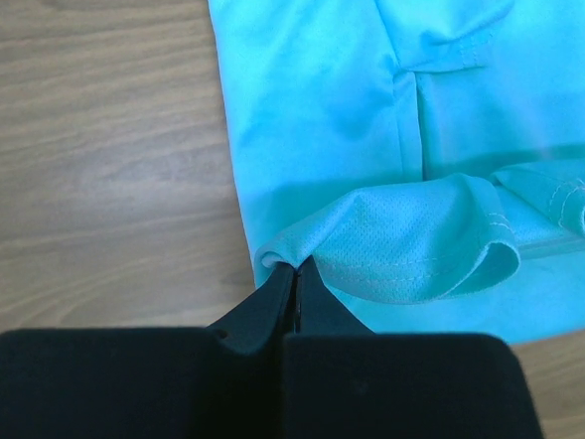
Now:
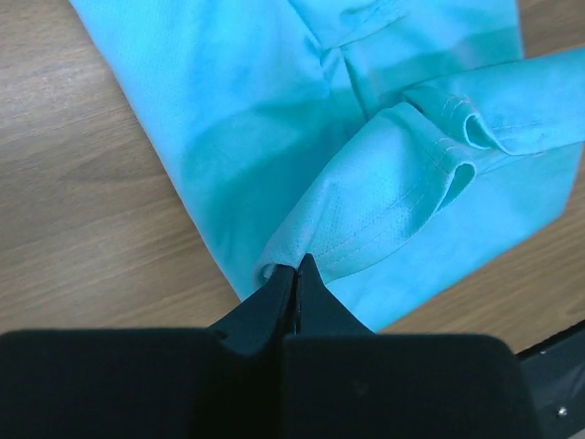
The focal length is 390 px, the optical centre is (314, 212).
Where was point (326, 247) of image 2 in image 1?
moved
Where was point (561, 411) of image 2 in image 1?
out of view
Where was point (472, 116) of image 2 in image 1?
moved
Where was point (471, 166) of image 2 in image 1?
moved
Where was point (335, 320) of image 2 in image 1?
on the gripper
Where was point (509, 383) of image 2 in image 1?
on the gripper
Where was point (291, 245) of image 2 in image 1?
moved
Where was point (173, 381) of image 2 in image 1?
on the gripper
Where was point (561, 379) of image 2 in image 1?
out of view
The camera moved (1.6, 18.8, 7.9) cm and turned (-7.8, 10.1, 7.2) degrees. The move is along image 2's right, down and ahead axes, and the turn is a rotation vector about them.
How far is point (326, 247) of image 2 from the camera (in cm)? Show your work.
Same point in image 1: it moved, so can't triangulate
Depth: about 14.6 cm
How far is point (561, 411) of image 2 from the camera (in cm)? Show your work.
Same point in image 1: out of view, so can't triangulate
Depth: about 37.0 cm
